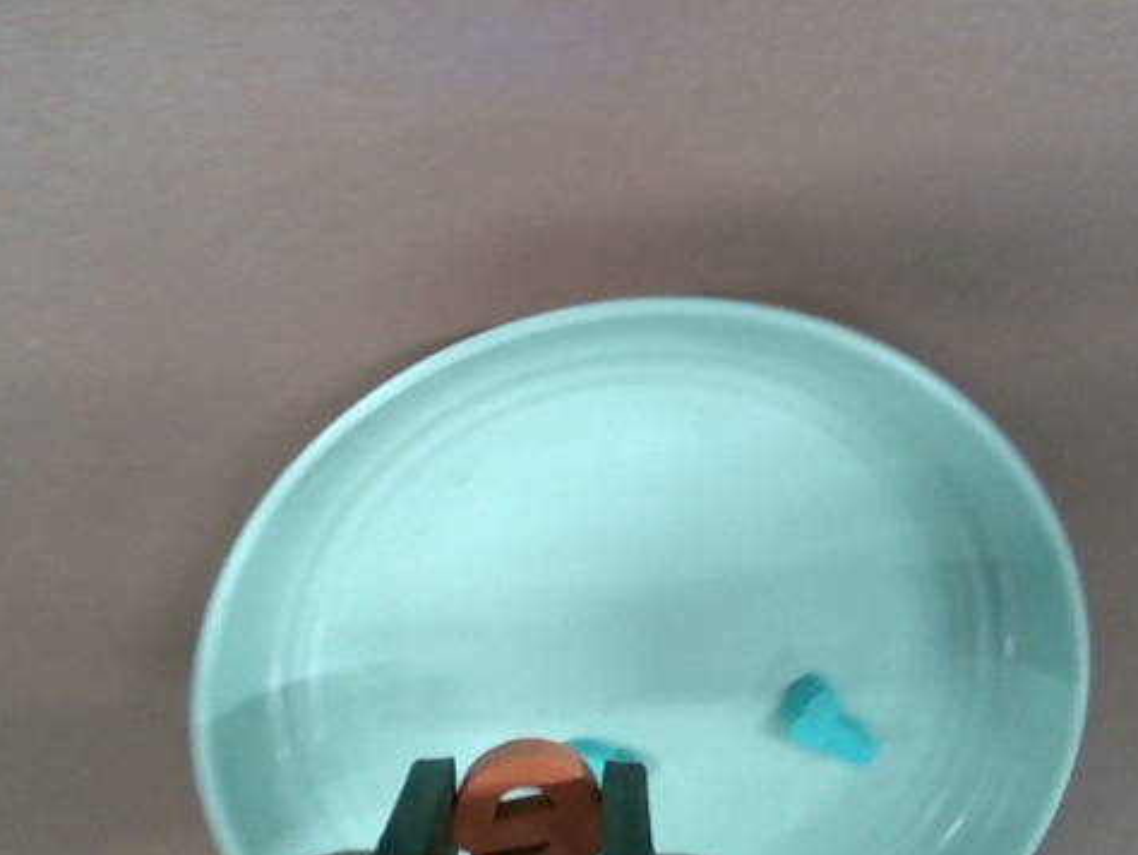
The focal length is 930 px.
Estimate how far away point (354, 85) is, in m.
0.18
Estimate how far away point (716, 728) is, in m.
0.23
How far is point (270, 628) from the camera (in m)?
0.20
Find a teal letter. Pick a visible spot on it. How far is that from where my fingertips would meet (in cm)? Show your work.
Where the fingertips would meet: at (533, 820), depth ~ 16.4 cm
Teal letter: at (829, 724), depth ~ 23.0 cm
Ahead = object depth - fingertip depth = 23.0 - 16.4 = 6.6 cm
Right of the fingertips ~ 6.9 cm
Down from the fingertips ~ 0.0 cm
Total distance = sqrt(ahead**2 + right**2 + down**2) = sqrt(6.6**2 + 6.9**2 + 0.0**2) = 9.5 cm
